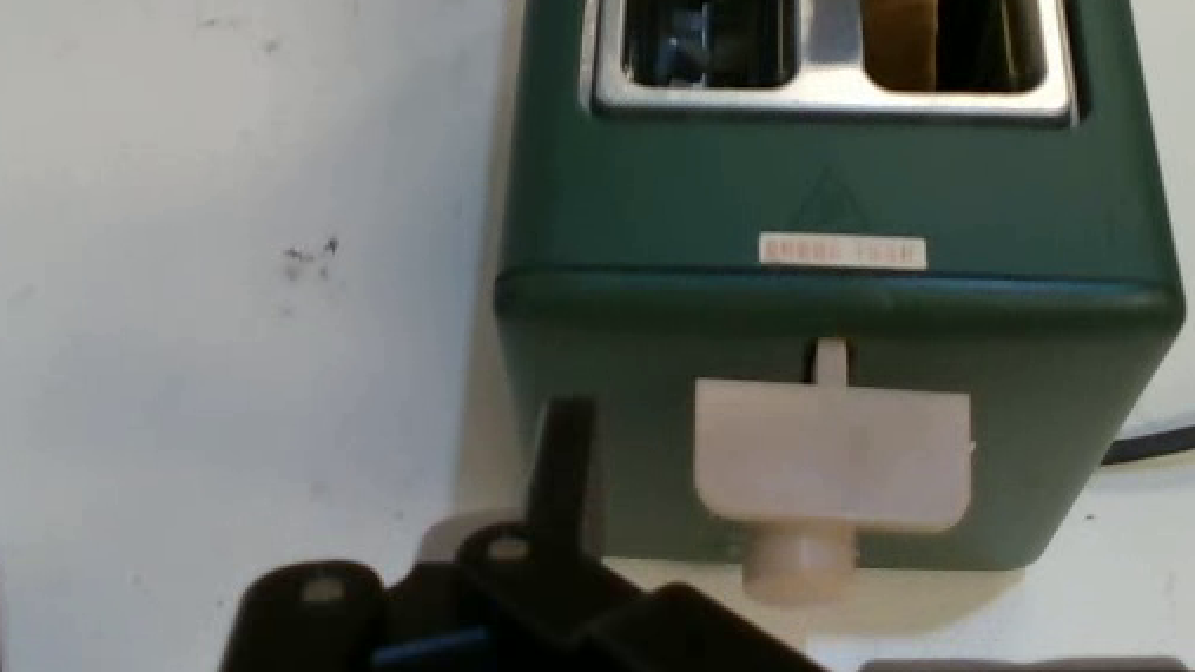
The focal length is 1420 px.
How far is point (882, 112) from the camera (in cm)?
27.3
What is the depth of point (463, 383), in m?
0.429
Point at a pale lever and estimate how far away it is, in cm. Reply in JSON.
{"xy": [835, 451], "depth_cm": 26.2}
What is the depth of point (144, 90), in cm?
48.9
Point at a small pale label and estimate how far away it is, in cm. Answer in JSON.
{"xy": [842, 253], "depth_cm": 25.7}
